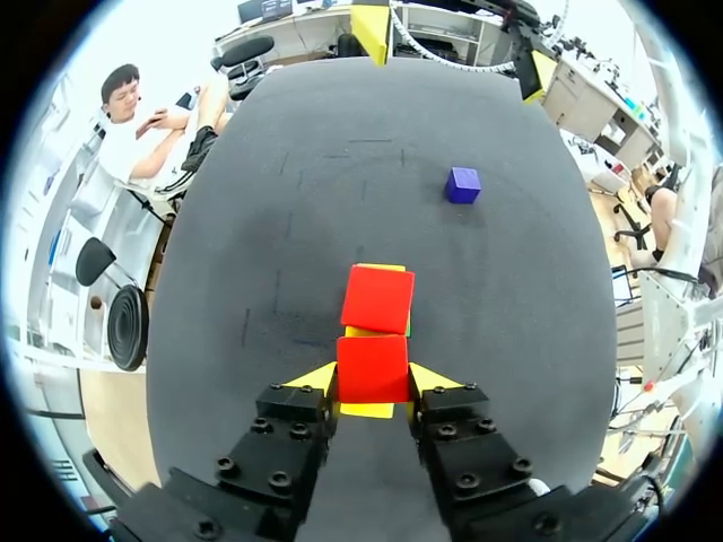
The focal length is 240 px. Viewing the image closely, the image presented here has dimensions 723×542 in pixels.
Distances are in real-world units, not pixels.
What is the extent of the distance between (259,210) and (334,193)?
10.0 cm

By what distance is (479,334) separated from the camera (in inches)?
8.59

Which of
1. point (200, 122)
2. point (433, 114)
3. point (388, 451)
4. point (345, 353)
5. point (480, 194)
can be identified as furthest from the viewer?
point (200, 122)

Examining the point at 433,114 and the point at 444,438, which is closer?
the point at 444,438

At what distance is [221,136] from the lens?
0.331 m

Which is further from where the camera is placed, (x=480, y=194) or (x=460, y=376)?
(x=480, y=194)

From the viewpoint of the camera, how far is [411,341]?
0.721 ft

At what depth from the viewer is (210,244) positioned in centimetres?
25.9

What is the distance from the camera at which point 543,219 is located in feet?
0.835

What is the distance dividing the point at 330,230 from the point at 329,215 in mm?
21

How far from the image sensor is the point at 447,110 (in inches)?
12.65

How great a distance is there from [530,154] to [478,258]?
0.781ft

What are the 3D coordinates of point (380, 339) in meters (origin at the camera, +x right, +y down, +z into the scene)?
(0.003, 0.027, 0.101)

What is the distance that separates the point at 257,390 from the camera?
0.208 meters

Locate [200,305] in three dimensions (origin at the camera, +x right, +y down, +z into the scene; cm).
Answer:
(-21.2, 3.6, 23.6)

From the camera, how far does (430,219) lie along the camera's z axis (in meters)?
0.257

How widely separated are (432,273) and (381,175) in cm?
13.8

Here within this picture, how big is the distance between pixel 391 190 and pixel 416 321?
6.07 inches

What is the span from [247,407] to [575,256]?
0.447 m

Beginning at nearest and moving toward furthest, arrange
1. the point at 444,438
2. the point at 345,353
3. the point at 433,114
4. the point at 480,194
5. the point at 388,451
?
the point at 444,438 → the point at 345,353 → the point at 388,451 → the point at 480,194 → the point at 433,114

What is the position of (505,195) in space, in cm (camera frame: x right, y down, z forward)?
(17.5, -10.6, 26.5)

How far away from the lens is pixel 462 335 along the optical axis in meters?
0.219

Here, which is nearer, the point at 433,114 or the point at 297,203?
the point at 297,203
